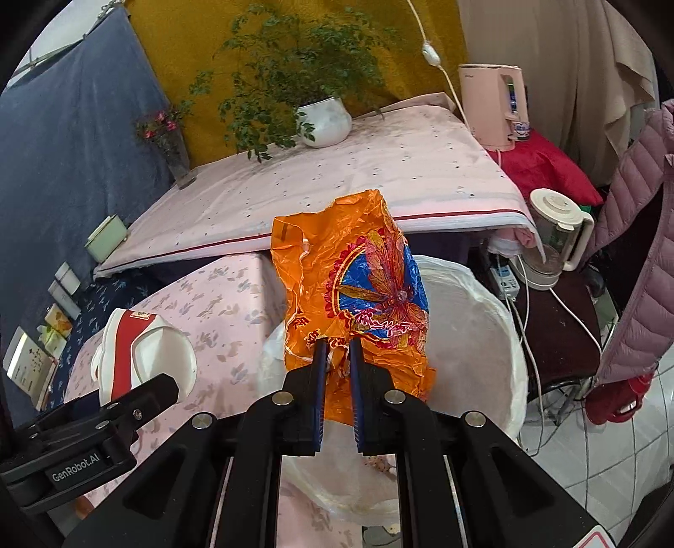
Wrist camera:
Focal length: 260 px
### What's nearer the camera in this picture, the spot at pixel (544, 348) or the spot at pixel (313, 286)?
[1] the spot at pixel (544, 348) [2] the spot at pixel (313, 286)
2

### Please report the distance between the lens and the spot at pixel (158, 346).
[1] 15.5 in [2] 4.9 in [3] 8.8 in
2

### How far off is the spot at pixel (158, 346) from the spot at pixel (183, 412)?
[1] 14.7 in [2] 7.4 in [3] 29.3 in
2

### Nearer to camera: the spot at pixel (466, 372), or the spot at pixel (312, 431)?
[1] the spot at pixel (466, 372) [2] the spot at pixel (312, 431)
2

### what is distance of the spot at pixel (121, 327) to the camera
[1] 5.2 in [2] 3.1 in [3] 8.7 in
1

